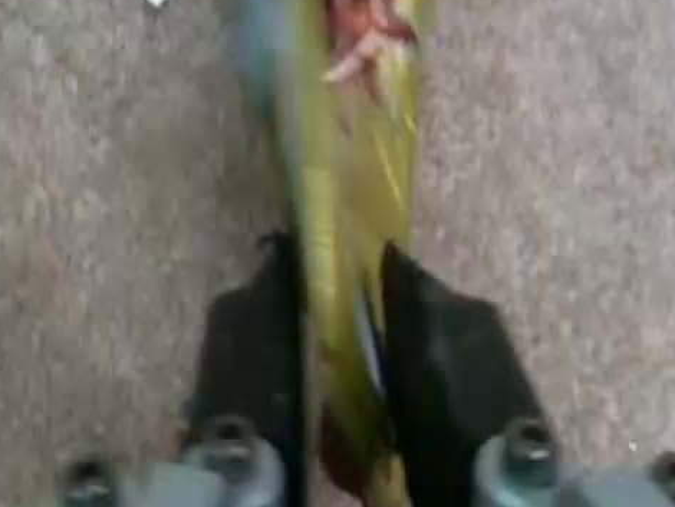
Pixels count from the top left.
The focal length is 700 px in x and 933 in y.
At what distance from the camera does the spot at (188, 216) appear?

The depth is 0.152 m.

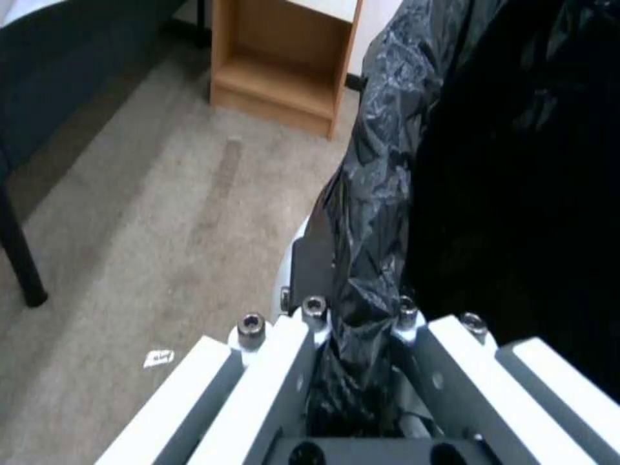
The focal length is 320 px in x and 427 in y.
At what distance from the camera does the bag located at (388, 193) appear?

The depth is 0.099 m.

